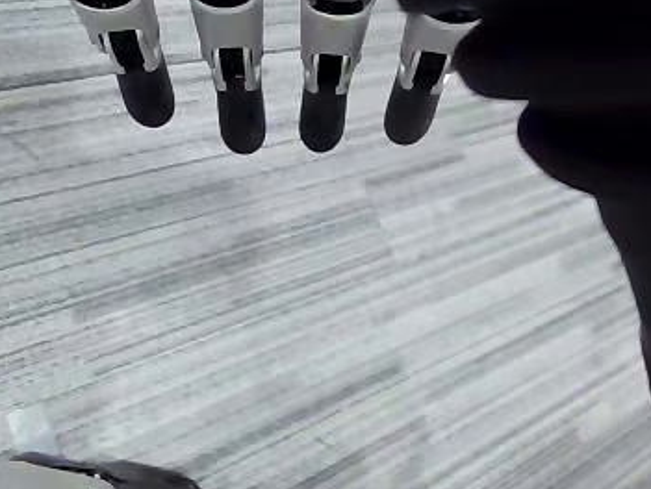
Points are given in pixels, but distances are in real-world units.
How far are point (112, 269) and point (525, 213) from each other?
About 553 millimetres, straight-line.
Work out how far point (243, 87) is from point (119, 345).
About 454 millimetres apart.
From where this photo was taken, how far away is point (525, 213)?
793 millimetres or so.
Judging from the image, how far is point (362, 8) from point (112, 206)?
Roughly 509 millimetres.
